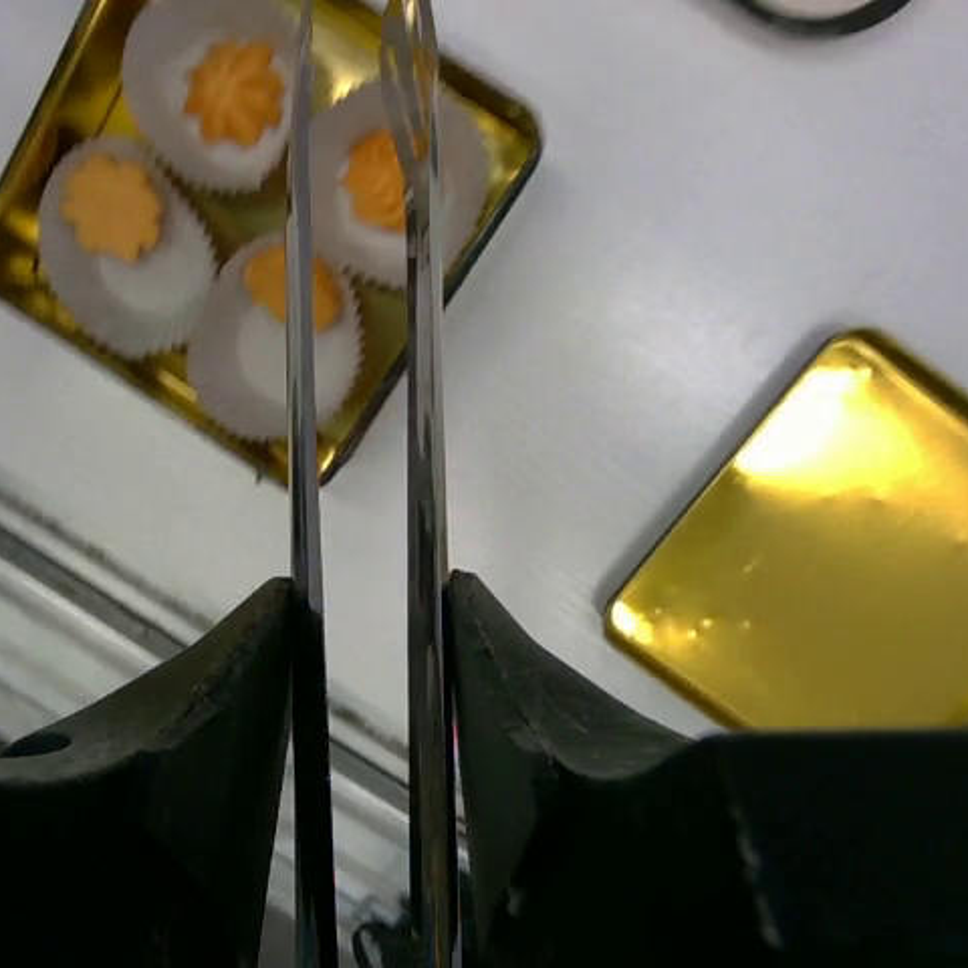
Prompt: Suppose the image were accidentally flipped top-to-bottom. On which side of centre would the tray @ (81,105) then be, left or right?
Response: Left

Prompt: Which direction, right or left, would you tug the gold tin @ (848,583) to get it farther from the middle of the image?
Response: Right

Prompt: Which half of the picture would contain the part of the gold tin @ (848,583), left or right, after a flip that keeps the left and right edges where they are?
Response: Right

